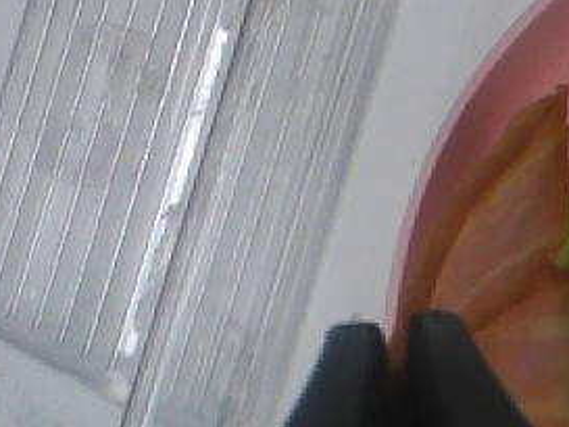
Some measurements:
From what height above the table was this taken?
The camera is at 25.1 cm.
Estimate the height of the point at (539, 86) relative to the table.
Its height is 2.0 cm.
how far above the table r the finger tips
The drop is 14.1 cm.
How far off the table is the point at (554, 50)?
It's 2.2 cm up.
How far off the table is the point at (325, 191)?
It's 0.0 cm up.
